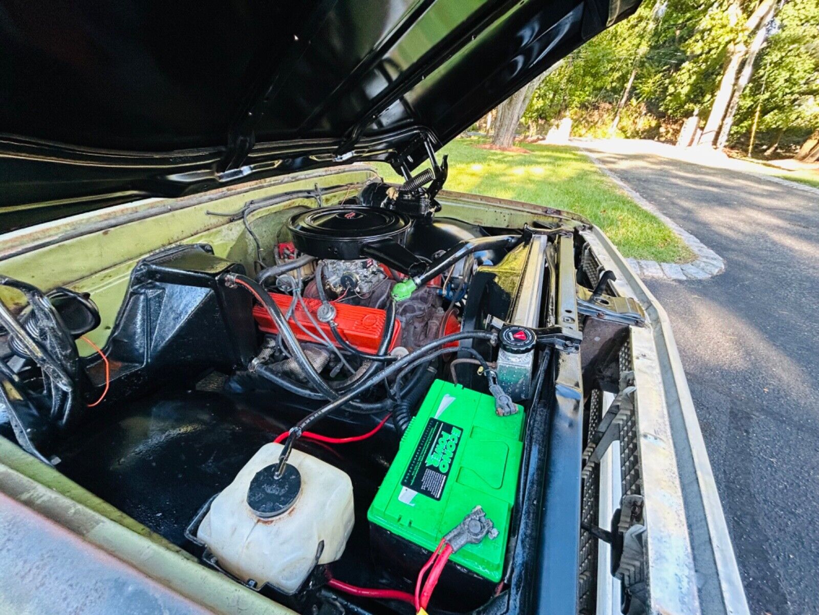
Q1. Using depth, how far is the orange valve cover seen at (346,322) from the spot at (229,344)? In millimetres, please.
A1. Around 267 millimetres, point to point.

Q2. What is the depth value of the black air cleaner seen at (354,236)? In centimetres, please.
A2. Approximately 104.1 centimetres.

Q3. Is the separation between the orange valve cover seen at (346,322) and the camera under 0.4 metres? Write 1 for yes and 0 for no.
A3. 0

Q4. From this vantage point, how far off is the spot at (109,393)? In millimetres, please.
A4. The spot at (109,393) sits about 882 millimetres away.

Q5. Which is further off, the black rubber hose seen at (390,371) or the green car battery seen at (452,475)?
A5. That would be the black rubber hose.

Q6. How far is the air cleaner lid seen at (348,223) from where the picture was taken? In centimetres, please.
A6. Somewhere near 113.9 centimetres.

